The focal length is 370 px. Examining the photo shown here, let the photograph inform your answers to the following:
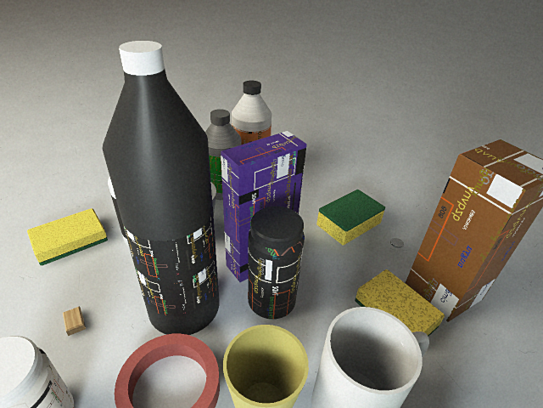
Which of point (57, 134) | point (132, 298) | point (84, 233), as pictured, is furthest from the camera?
point (57, 134)

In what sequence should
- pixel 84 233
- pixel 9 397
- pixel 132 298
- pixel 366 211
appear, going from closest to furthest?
pixel 9 397
pixel 132 298
pixel 84 233
pixel 366 211

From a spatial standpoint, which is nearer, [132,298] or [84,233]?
[132,298]

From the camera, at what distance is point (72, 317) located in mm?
431

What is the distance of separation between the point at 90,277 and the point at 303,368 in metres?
0.32

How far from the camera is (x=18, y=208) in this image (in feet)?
1.95

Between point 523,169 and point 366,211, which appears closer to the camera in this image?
point 523,169

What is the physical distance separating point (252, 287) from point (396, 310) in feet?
0.57

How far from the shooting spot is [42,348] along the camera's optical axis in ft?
1.35

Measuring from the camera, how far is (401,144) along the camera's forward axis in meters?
0.82

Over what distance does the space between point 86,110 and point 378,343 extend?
837 mm

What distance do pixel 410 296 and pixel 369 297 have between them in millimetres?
52

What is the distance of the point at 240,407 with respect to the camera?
1.026 ft

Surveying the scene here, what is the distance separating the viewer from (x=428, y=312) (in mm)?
441

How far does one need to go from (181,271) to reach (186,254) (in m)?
0.02

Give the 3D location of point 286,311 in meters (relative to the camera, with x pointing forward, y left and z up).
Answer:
(0.446, -0.018, -0.130)

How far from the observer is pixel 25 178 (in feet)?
2.16

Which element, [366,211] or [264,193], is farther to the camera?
[366,211]

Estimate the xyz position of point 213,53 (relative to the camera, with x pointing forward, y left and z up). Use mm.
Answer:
(1265, 200, 518)

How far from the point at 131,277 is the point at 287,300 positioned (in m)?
0.22

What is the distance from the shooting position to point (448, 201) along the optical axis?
0.41 m

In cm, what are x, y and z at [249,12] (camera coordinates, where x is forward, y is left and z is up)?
(178.5, 10.9, 92.8)

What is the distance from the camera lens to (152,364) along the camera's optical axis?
403 mm
